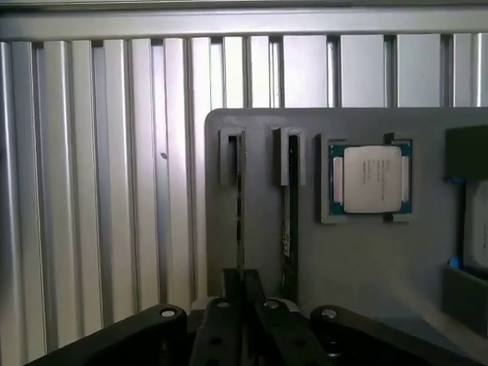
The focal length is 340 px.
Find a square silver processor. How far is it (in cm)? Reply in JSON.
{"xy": [373, 171], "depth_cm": 20.9}
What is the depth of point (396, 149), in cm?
21.0
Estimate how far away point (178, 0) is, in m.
0.223
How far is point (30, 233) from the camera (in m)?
0.229
